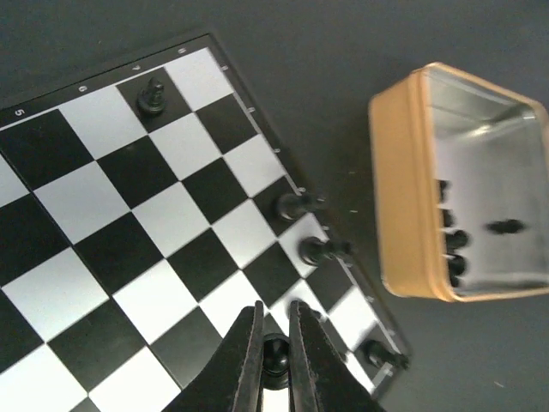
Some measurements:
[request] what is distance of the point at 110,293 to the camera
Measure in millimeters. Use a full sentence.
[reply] Measured from the camera, the point at 110,293 is 167 mm away.
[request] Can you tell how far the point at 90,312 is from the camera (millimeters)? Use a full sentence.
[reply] Measured from the camera, the point at 90,312 is 162 mm away.
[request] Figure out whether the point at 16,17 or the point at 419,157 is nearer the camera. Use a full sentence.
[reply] Of the point at 419,157 and the point at 16,17, the lower depth value goes to the point at 16,17.
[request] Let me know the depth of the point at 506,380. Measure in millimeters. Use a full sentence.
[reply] The point at 506,380 has a depth from the camera of 331 mm.
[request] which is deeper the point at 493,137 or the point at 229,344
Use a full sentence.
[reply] Out of the point at 493,137 and the point at 229,344, the one further from the camera is the point at 493,137.
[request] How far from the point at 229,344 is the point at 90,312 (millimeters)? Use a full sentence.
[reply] A straight line from the point at 90,312 to the point at 229,344 would be 125 mm long.
